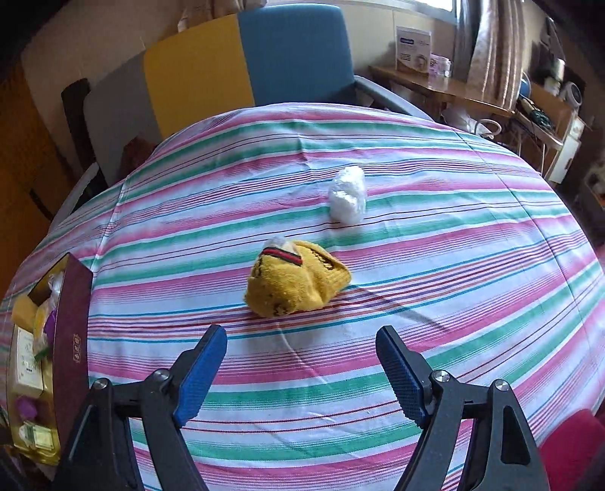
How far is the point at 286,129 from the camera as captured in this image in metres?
0.318

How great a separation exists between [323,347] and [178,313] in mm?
139

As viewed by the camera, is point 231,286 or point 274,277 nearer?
point 274,277

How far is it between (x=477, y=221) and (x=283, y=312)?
0.258 meters

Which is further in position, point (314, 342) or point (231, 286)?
point (231, 286)

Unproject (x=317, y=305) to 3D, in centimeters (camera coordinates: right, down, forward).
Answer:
(1.2, 3.0, 16.5)

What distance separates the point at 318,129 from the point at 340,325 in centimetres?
30.2

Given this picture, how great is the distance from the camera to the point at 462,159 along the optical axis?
0.298 meters

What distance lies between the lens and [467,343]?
15.2 centimetres

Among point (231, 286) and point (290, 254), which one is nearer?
point (290, 254)

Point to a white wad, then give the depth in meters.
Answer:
[348, 195], 0.221 meters

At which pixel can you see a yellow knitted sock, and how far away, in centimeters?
(295, 281), 15.7 centimeters

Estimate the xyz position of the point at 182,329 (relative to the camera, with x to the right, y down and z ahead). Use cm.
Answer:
(-10.9, 6.1, 19.0)

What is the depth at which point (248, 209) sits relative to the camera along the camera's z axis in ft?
0.885

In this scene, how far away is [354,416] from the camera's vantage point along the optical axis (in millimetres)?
138

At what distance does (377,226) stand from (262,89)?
28.61 inches

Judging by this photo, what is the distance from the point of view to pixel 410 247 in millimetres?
217

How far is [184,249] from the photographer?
245 mm

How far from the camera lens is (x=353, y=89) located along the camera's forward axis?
26.13 inches
